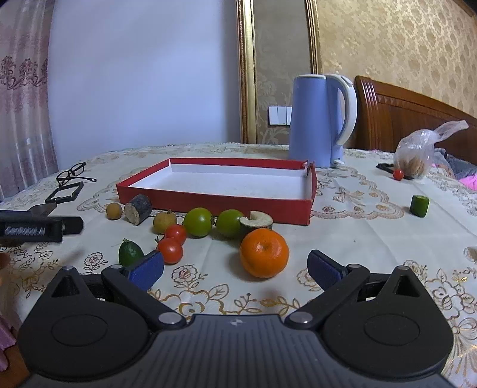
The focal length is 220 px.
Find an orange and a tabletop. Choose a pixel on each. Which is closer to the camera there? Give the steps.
Orange: at (264, 252), depth ~ 18.3 cm
Tabletop: at (358, 226), depth ~ 25.9 cm
Compare the depths: 18.3 < 25.9
Closer: orange
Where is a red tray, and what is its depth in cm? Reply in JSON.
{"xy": [215, 206], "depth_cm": 29.4}
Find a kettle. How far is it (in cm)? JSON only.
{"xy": [320, 124], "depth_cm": 47.9}
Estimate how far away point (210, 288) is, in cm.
18.4
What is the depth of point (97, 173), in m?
0.56
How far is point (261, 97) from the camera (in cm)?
97.3
